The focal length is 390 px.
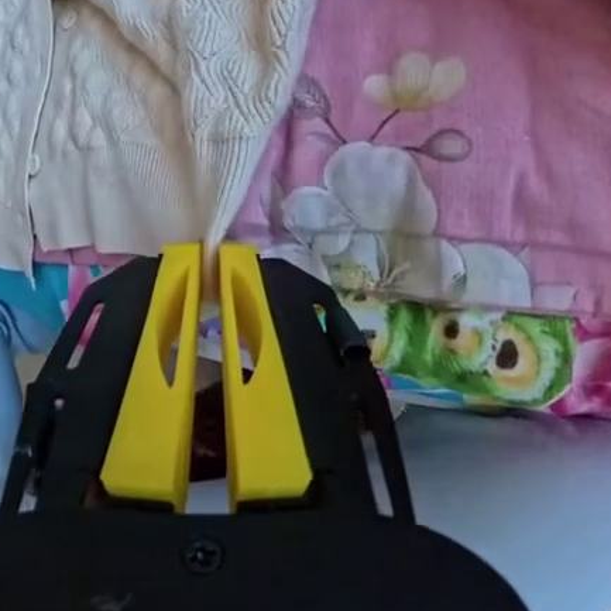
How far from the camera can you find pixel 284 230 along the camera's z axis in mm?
187

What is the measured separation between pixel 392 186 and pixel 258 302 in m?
0.097

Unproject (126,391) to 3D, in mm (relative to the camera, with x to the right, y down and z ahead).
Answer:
(-34, 18, 71)

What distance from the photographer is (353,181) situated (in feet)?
0.555

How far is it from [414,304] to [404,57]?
4.26 inches

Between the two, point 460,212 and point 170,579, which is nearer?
point 170,579

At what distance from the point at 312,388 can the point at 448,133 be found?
5.01 inches

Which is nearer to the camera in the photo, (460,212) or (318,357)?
(318,357)

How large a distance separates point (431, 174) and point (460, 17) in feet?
0.245

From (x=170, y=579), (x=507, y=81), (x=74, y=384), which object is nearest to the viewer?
(x=170, y=579)

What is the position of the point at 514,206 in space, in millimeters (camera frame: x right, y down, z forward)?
(86, -36, 149)

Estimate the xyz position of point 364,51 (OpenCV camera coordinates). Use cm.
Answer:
(3.3, -11.3, 15.9)

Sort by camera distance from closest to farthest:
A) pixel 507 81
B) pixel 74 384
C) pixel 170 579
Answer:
pixel 170 579 < pixel 74 384 < pixel 507 81

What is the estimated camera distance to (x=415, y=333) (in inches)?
6.93

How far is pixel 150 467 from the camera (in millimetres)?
61

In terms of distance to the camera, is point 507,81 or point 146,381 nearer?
point 146,381

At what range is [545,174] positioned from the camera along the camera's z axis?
144 millimetres

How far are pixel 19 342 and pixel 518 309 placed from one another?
636 mm

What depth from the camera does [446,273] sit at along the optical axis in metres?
0.163

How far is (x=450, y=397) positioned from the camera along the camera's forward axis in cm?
17.9

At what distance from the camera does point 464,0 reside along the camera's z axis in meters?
0.141

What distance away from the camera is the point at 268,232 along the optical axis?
190 mm

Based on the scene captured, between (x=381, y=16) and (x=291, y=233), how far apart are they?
11.3 cm
